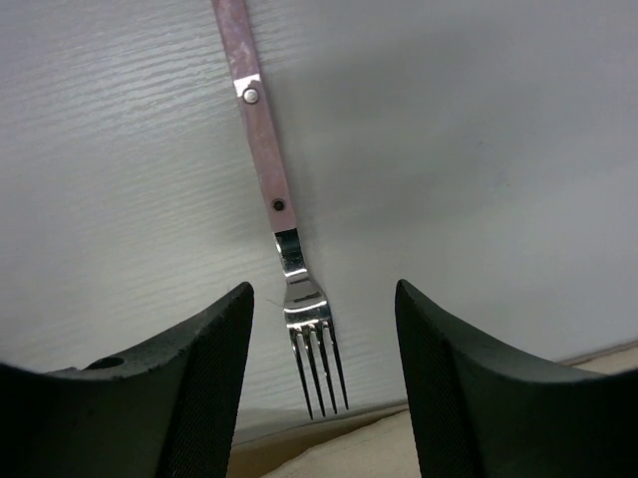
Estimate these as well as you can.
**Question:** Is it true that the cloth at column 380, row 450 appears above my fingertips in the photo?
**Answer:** No.

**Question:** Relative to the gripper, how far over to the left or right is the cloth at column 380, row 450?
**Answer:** Maybe 3.6 cm right.

